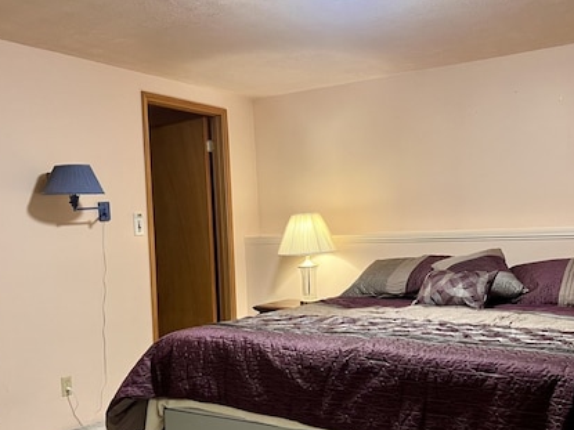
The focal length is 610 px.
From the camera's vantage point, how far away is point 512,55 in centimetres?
377

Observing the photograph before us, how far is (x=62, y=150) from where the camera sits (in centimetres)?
351

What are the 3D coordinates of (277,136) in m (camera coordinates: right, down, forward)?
(-0.07, -0.61, 4.81)

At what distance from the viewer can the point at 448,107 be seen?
13.2 feet

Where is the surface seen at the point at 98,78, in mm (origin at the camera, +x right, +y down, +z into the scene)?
(-1111, -807, 3733)

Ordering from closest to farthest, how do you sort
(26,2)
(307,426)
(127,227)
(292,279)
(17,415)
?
(307,426)
(26,2)
(17,415)
(127,227)
(292,279)

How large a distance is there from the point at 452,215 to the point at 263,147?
1.64 meters

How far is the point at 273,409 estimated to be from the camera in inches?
89.6

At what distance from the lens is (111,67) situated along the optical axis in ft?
12.5

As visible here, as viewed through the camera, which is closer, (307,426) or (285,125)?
(307,426)

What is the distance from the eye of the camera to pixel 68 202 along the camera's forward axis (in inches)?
139

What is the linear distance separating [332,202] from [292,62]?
45.2 inches

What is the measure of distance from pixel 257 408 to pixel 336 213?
93.4 inches

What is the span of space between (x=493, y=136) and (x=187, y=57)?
1935mm

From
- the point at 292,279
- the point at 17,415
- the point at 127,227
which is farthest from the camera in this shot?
the point at 292,279

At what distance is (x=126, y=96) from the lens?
390cm

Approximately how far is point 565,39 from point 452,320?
1.84 metres

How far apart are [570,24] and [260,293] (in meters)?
2.83

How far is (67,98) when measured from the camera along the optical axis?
3.55 metres

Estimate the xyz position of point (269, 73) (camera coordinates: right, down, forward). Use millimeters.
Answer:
(-114, -918, 4073)

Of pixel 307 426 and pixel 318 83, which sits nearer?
pixel 307 426

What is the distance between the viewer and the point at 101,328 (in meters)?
3.67

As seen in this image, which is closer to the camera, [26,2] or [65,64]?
[26,2]
